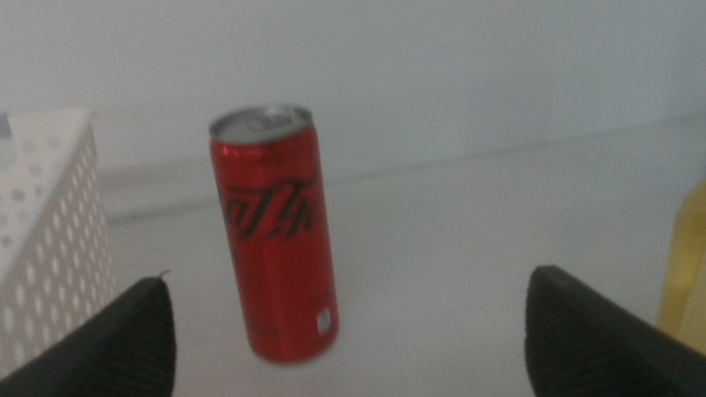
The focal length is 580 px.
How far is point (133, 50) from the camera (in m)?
0.484
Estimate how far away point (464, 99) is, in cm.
57.4
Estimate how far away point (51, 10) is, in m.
0.456
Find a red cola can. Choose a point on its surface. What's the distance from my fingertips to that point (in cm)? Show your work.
Where the fingertips would meet: pixel (353, 309), depth ~ 11.9 cm
Red cola can: pixel (278, 237), depth ~ 30.0 cm
Forward = object depth - fingertip depth = 30.0 - 11.9 = 18.1 cm
Right of the fingertips ~ -3.3 cm
Down from the fingertips ~ 0.6 cm
Straight-line distance = sqrt(forward**2 + right**2 + down**2) = sqrt(18.1**2 + (-3.3)**2 + 0.6**2) = 18.4 cm
